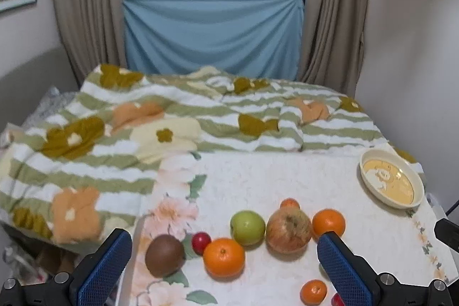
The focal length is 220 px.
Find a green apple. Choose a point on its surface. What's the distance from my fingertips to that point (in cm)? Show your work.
Where the fingertips would meet: pixel (225, 226), depth: about 13.1 cm
Green apple: pixel (247, 227), depth: about 30.9 cm
Forward = object depth - fingertip depth = 30.9 - 13.1 = 17.8 cm
Right of the fingertips: about 3.2 cm
Down from the fingertips: about 5.0 cm
Straight-line distance = sqrt(forward^2 + right^2 + down^2) = sqrt(17.8^2 + 3.2^2 + 5.0^2) = 18.8 cm
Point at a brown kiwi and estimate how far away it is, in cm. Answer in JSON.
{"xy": [165, 254], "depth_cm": 28.2}
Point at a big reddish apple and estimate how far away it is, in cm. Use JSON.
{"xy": [287, 230], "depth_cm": 28.9}
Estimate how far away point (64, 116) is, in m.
0.825
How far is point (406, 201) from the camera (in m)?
0.382
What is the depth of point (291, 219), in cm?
30.0
